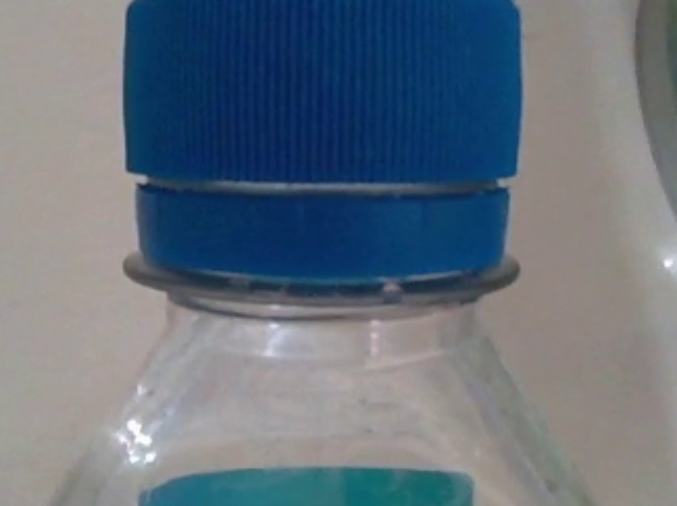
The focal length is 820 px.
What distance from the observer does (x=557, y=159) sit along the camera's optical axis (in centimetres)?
37.0

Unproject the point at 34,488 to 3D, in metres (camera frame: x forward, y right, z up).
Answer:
(0.183, -0.070, -0.054)

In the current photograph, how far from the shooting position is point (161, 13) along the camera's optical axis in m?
0.071

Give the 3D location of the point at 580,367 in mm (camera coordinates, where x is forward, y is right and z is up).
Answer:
(348, 103, -49)

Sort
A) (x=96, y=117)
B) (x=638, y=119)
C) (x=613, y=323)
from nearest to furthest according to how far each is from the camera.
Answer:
1. (x=96, y=117)
2. (x=613, y=323)
3. (x=638, y=119)

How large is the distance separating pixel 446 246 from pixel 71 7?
18.0 centimetres

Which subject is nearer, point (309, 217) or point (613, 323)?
point (309, 217)

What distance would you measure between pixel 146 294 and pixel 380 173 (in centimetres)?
15.6

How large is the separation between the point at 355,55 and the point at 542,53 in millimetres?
336

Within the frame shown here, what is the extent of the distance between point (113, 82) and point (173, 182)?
0.528ft

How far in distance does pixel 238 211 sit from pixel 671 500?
366mm

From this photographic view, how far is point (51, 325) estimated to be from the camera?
0.640 ft

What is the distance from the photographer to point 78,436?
0.193m

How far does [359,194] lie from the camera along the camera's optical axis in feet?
0.230

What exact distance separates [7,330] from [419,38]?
0.494 ft

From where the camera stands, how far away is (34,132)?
203 millimetres

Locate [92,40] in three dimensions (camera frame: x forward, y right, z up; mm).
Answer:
(221, -66, 57)

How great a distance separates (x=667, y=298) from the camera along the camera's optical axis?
1.359 feet

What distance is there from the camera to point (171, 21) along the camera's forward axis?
7.0cm

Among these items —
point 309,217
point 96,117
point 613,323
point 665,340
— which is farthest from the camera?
point 665,340

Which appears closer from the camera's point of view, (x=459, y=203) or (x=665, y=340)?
(x=459, y=203)

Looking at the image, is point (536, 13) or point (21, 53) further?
point (536, 13)

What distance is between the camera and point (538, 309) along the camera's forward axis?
0.336 meters
